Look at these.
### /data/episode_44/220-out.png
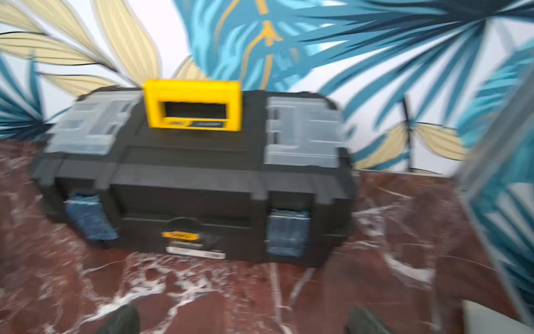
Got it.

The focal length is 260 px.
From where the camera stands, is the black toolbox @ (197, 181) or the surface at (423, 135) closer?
black toolbox @ (197, 181)
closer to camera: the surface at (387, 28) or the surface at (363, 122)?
surface at (387, 28)
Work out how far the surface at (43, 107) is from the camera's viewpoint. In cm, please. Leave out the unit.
51.7
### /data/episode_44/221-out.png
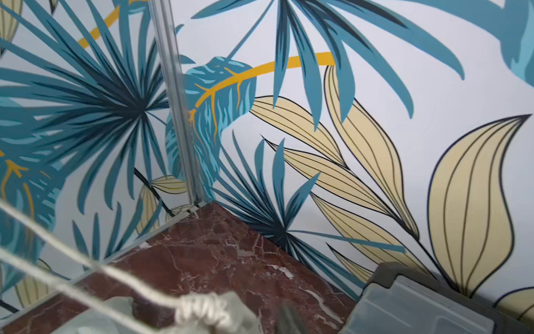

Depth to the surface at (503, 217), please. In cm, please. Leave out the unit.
30.7
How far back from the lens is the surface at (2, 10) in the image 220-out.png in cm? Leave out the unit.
39.3
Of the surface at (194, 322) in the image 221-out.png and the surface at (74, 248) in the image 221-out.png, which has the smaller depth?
surface at (194, 322) in the image 221-out.png
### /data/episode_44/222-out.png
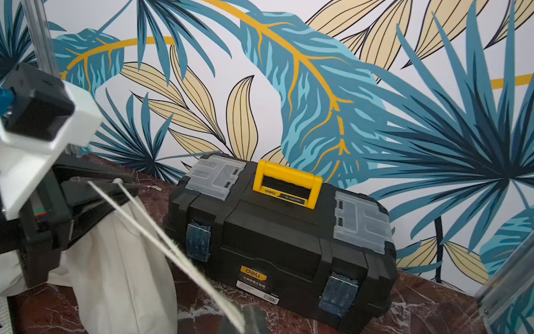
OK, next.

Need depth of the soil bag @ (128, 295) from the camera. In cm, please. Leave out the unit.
29.5
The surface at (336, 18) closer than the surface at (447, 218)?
yes
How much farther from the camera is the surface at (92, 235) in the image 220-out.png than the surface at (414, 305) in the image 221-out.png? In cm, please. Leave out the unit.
7.2
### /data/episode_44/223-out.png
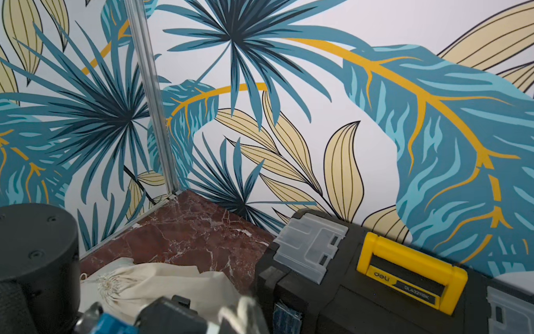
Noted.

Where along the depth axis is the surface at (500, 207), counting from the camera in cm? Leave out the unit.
43.6
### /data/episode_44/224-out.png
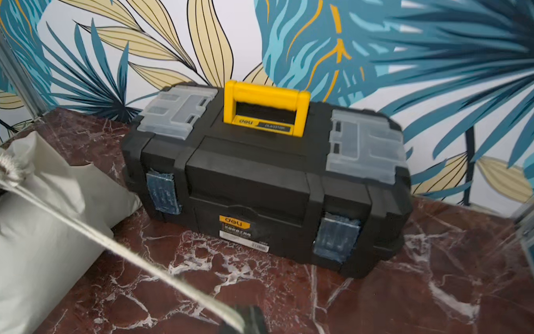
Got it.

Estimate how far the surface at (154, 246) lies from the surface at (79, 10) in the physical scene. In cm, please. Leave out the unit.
47.6
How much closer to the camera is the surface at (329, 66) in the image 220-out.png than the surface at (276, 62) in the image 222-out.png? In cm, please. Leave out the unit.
10.8
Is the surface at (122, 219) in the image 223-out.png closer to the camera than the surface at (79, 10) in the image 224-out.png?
no
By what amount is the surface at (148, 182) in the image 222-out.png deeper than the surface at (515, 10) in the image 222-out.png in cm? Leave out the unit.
30.6
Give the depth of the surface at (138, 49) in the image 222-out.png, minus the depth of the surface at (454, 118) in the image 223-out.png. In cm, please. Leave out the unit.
19.1
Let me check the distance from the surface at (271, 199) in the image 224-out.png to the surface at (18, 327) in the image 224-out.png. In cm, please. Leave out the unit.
31.5
